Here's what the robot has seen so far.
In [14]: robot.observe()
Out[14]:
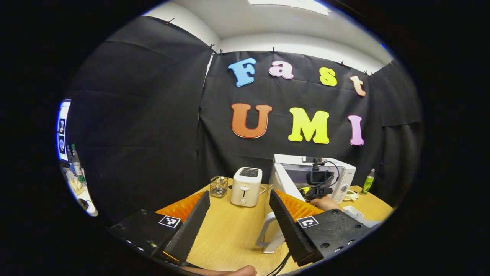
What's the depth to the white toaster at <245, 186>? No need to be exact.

46 centimetres.

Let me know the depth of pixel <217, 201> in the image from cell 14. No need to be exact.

48 centimetres.

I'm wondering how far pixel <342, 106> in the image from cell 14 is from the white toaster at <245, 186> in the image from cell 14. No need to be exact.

105 centimetres.

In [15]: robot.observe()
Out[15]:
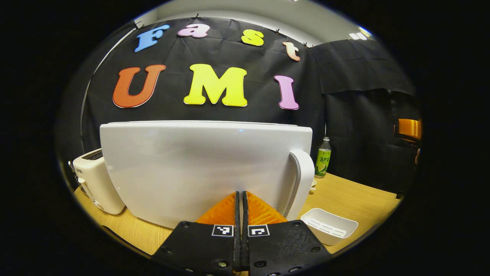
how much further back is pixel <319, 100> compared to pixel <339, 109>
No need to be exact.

12 centimetres.

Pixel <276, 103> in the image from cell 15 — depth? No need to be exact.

72 centimetres.

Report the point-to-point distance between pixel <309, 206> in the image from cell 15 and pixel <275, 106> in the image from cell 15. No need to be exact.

63 centimetres.

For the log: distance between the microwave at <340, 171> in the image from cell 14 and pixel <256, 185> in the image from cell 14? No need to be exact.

40 centimetres.

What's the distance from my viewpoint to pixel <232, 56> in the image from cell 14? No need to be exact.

96 centimetres.

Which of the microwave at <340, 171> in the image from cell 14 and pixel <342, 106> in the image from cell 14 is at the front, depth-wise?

The microwave at <340, 171> in the image from cell 14.

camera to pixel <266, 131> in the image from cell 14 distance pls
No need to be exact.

91 centimetres.

